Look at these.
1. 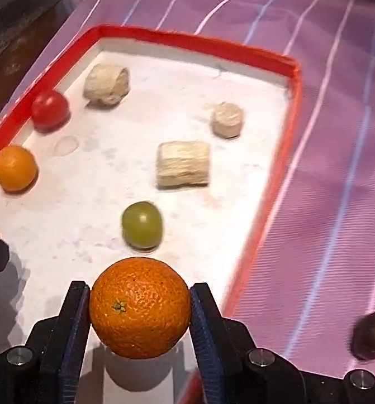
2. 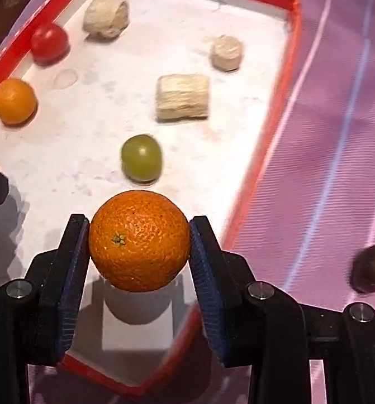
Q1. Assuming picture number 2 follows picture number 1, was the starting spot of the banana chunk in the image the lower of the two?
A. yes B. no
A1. A

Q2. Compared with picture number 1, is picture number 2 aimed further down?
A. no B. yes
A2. B

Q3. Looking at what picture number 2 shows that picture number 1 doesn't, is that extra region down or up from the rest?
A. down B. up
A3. A

